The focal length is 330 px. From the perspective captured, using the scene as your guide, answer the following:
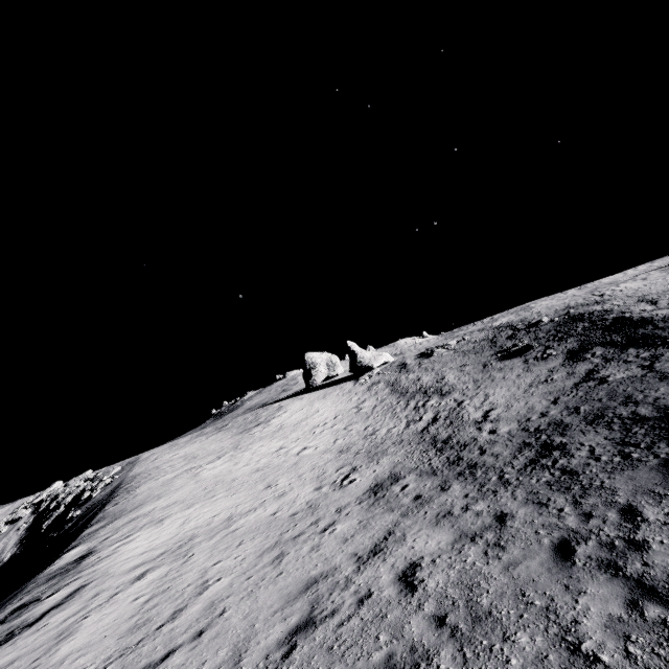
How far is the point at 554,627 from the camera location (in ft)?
15.5

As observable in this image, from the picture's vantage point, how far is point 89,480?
4478 cm

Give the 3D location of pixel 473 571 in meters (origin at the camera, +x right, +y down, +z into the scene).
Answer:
(2.82, 4.81, 6.80)

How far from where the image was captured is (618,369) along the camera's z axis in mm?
18703

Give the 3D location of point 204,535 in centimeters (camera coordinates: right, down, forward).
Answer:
(-599, 927, 1541)

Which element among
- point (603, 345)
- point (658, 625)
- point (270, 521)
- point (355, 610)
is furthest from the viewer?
point (603, 345)

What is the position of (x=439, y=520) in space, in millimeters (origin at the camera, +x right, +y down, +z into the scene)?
(3104, 5482, 9883)

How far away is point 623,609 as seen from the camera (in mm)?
4605

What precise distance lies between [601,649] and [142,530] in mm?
20867

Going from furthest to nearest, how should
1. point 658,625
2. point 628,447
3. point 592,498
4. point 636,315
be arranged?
point 636,315 > point 628,447 > point 592,498 > point 658,625

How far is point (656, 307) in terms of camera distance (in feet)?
87.0

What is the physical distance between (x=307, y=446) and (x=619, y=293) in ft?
118

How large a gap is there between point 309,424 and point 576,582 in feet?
105

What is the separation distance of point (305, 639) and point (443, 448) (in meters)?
13.5

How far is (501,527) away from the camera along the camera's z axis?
818cm

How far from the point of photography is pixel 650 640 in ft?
13.3

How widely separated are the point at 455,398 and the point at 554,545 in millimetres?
22677

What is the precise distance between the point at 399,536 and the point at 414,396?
2506cm

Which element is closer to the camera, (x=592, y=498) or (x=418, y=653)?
(x=418, y=653)

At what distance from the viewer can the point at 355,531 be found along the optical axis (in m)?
11.1

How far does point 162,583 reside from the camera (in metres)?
11.5

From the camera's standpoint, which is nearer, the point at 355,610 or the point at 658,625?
the point at 658,625

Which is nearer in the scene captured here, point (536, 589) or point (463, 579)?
point (536, 589)
